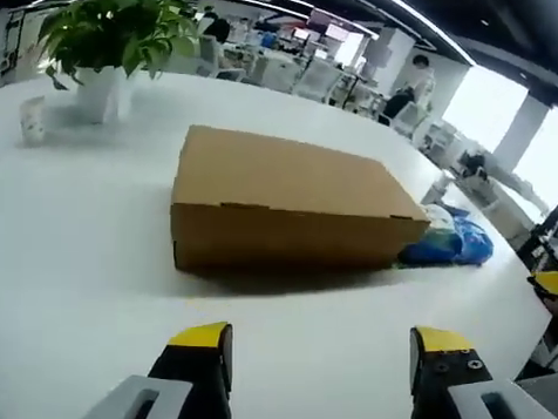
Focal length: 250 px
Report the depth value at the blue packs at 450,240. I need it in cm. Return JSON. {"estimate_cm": 34.0}
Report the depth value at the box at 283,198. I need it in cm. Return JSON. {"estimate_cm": 22.1}
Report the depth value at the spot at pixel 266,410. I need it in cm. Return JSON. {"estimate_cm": 14.9}
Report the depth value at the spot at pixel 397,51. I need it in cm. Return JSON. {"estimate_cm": 482.0}
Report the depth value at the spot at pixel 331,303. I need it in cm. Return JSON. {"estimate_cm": 25.0}
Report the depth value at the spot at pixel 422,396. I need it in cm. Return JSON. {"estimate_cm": 5.7}
